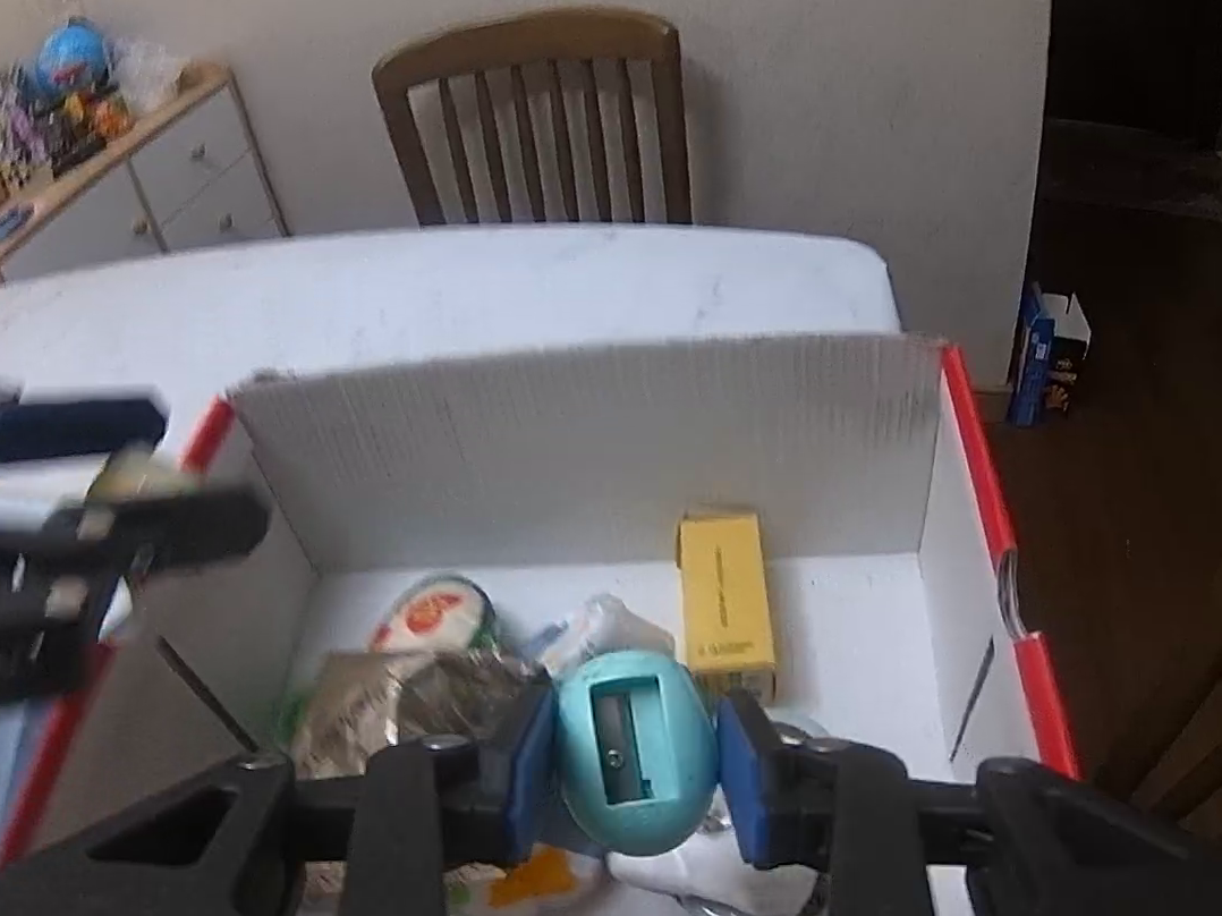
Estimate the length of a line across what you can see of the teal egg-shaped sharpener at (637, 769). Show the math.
Physical size ≈ 3.3 cm
Edge pixels: (637, 652), (637, 855)
Size in pixels = 855 − 652 = 203 px
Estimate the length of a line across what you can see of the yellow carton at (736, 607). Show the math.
Physical size ≈ 3.1 cm
Edge pixels: (682, 611), (768, 606)
Size in pixels = √((768 − 682)² + (611 − 606)²) = 86 px
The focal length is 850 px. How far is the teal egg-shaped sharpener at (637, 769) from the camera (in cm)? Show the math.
Distance = focal length × physical size ÷ size in pixels = 850 × 3.3 ÷ 203 = 13.8 cm
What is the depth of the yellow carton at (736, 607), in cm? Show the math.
Distance = focal length × physical size ÷ size in pixels = 850 × 3.1 ÷ 86 = 30.6 cm
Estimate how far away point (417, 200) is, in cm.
122.6
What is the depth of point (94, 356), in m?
0.589
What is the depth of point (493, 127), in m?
1.168
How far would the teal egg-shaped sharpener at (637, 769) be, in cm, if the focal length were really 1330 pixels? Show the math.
Distance = focal length × physical size ÷ size in pixels = 1330 × 3.3 ÷ 203 = 21.6 cm
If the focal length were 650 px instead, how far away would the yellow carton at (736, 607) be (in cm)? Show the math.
Distance = focal length × physical size ÷ size in pixels = 650 × 3.1 ÷ 86 = 23.4 cm
